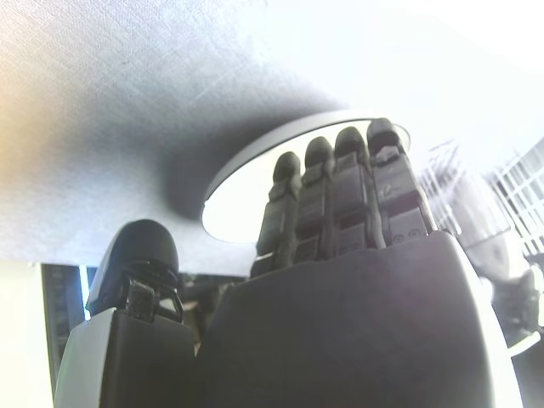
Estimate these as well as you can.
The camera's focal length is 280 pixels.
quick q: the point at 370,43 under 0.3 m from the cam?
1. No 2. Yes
2. Yes
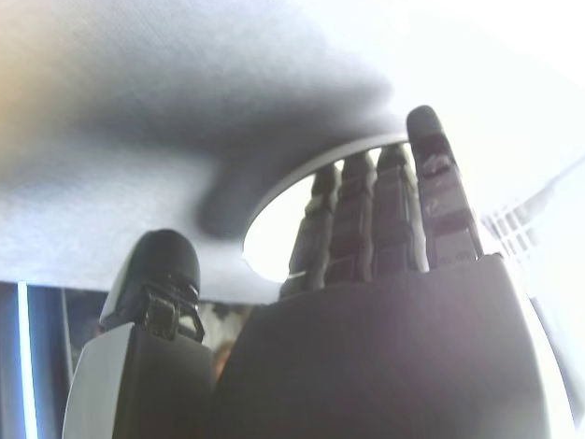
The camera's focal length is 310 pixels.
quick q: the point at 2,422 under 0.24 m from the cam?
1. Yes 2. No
2. No
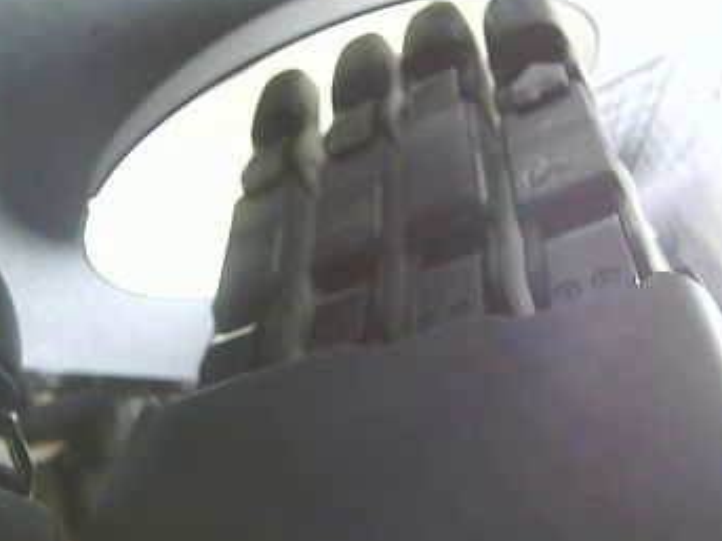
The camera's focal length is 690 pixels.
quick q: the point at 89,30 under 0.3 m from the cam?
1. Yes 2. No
1. Yes
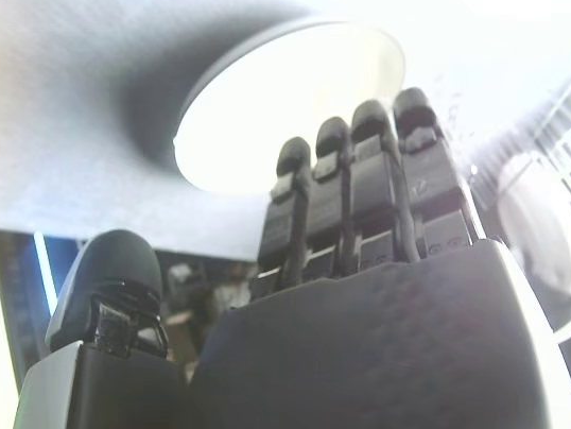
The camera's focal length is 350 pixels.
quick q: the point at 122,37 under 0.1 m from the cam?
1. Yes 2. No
2. No
